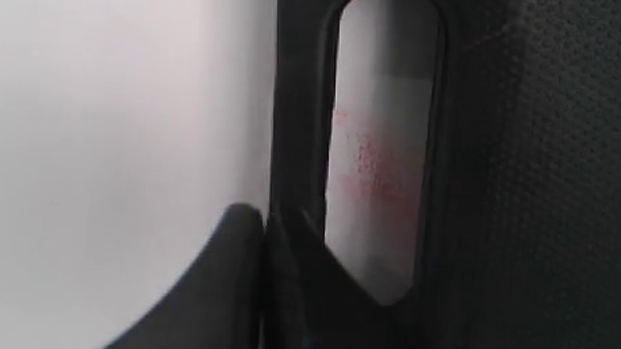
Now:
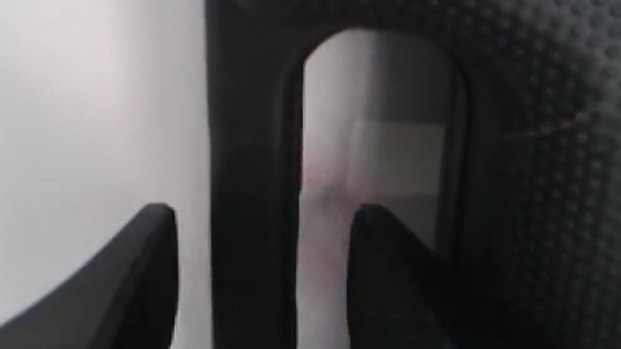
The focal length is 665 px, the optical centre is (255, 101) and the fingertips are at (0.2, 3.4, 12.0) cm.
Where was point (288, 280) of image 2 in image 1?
[323, 180]
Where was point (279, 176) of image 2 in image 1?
[321, 94]
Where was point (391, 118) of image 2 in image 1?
[398, 74]
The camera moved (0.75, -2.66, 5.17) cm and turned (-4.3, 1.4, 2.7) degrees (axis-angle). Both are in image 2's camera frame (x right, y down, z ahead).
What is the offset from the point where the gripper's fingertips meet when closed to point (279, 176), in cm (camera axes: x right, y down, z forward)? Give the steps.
In image 1: (321, 94)
Lens distortion: small
With the camera's turn undone = (321, 94) rotated by (4.3, -1.4, -2.7) degrees = (303, 41)
Disparity in y = 41 - 176 = -135 px
Pixels from centre = 41 - 101 = -60 px
Depth = (focal length * move down - pixels from centre * move ahead) / disparity = (665 * (-2.66) - (-60) * 5.17) / (-135) = (-1768.9 - (-310.2)) / (-135) = -1458.7 / (-135) = 10.8 cm
Right of the camera = (x - centre x) * depth / focal length = (279 - 255) * 10.8 / 665 = 0.4 cm
Down from the camera = (y - centre y) * depth / focal length = (176 - 101) * 10.8 / 665 = 1.2 cm
From the fingertips = (right, down, depth) - fingertips = (0.4, 1.2, 10.8) - (0.2, 3.4, 12.0) = (0.2, -2.2, -1.2) cm
Would the fingertips close on that exact spot? no
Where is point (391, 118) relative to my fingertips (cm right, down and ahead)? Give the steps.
In image 1: (398, 74)
Lens distortion: small
With the camera's turn undone = (398, 74) rotated by (4.3, -1.4, -2.7) degrees = (379, 18)
Disparity in y = 18 - 118 = -100 px
Pixels from centre = 18 - 101 = -83 px
Depth = (focal length * move down - pixels from centre * move ahead) / disparity = (665 * (-2.66) - (-83) * 5.17) / (-100) = (-1768.9 - (-429.11)) / (-100) = -1339.79 / (-100) = 13.4 cm
Right of the camera = (x - centre x) * depth / focal length = (391 - 255) * 13.4 / 665 = 2.7 cm
Down from the camera = (y - centre y) * depth / focal length = (118 - 101) * 13.4 / 665 = 0.3 cm
From the fingertips = (right, down, depth) - fingertips = (2.7, 0.3, 13.4) - (0.2, 3.4, 12.0) = (2.5, -3.1, 1.4) cm
Would the fingertips close on that exact spot? no
